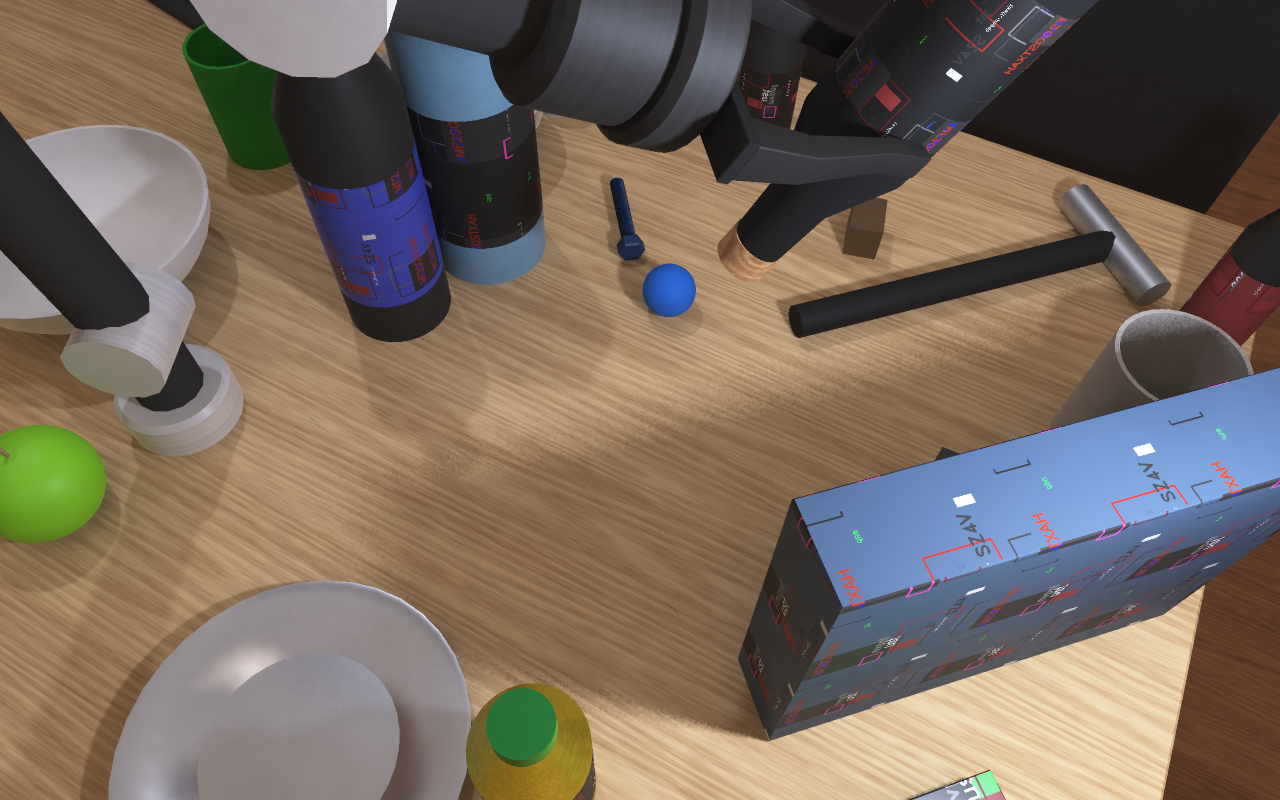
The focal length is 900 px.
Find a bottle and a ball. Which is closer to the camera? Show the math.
Bottle: at (531, 747), depth ≈ 38.2 cm
Ball: at (669, 290), depth ≈ 65.4 cm
Compare the depths: 38.2 < 65.4
Answer: bottle
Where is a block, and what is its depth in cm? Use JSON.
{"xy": [865, 228], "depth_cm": 70.0}
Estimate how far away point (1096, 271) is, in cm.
71.9
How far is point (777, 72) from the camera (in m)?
0.709
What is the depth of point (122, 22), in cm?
87.7
